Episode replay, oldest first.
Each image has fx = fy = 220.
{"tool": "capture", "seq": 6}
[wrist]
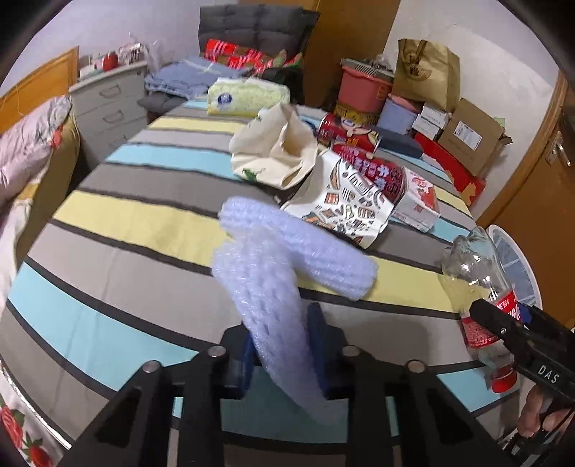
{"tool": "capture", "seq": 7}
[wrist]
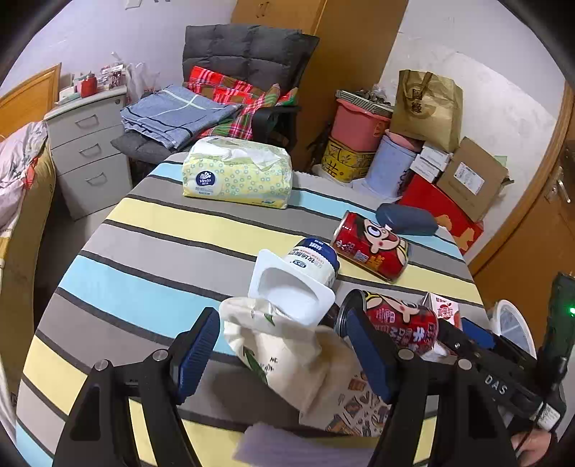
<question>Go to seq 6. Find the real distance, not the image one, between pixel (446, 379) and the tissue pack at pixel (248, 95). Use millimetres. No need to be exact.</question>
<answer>Approximately 424 millimeters</answer>
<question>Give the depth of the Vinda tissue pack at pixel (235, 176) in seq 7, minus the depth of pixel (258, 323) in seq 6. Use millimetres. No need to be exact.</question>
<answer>135 millimeters</answer>
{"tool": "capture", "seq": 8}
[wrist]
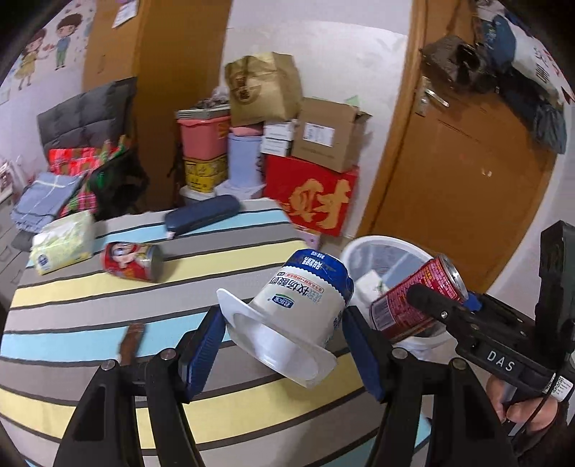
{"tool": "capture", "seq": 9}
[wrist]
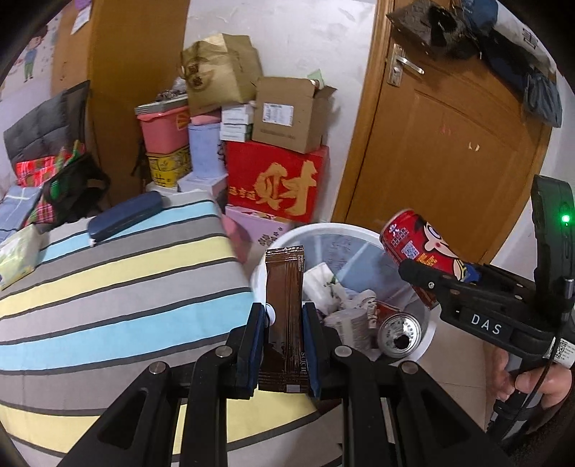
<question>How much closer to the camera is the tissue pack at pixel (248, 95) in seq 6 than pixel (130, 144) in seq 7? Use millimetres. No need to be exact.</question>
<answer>160 millimeters</answer>
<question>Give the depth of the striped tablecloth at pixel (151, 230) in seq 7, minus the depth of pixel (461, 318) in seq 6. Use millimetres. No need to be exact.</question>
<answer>45 millimeters</answer>
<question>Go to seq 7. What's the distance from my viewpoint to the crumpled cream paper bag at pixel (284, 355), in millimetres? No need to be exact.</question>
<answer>Approximately 128 millimeters</answer>
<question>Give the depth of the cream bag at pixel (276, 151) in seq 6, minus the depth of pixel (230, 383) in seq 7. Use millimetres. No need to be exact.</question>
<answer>39 millimeters</answer>
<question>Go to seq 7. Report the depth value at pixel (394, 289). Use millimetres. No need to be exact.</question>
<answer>Approximately 235 millimeters</answer>
